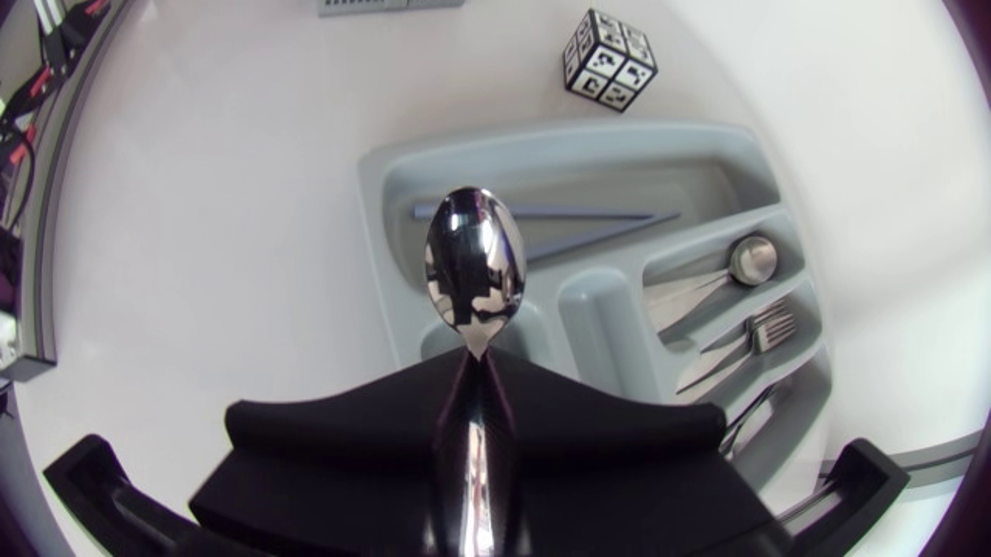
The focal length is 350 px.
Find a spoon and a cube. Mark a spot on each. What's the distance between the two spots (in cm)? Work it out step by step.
Spoon: pixel (476, 257), depth ≈ 9.4 cm
Cube: pixel (610, 67), depth ≈ 23.9 cm
Offset across the image ≈ 18.7 cm
Depth offset = 23.9 − 9.4 = 14.5 cm
Total distance = √(offset across the image² + depth offset²) = √(18.7² + 14.5²) = 23.7 cm
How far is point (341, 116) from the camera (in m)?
0.210
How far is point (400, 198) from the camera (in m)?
0.192
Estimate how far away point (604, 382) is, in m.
0.184
